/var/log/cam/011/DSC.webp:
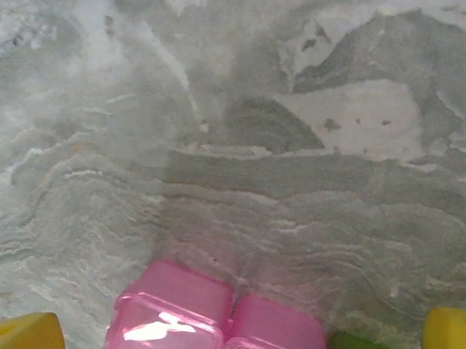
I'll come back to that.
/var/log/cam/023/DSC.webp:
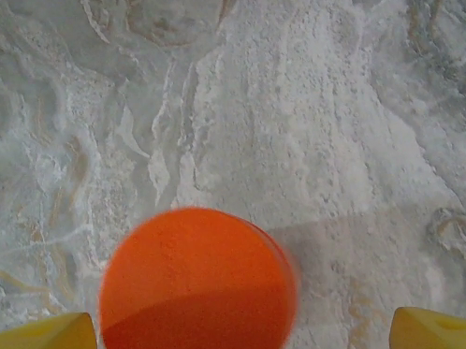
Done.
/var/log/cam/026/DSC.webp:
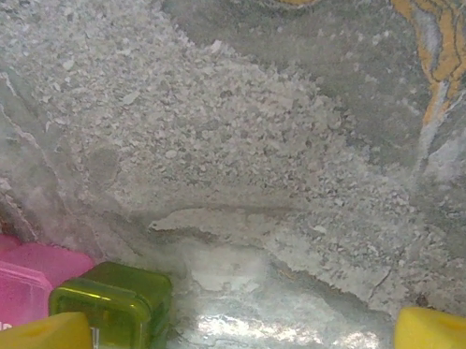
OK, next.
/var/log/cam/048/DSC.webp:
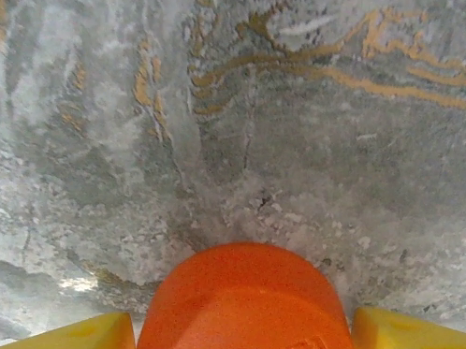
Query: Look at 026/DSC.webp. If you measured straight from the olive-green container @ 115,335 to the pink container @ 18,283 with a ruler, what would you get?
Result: 3.3 cm.
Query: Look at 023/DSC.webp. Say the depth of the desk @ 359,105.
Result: 20.6 cm.
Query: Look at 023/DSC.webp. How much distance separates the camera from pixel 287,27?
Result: 22.5 cm.
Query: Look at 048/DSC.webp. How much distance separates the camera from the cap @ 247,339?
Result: 7.7 cm.
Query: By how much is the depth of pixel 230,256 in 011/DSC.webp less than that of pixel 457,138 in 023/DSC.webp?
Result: 8.7 cm.
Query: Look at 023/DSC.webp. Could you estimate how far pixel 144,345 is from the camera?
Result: 10.1 cm.
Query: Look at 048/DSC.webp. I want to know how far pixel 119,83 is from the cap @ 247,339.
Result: 6.1 cm.
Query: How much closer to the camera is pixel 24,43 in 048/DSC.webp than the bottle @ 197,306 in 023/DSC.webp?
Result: 2.5 cm.
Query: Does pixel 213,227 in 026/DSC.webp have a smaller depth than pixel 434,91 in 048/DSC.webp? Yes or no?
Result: No.
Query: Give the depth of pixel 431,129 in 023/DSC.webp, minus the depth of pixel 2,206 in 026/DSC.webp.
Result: 6.8 cm.
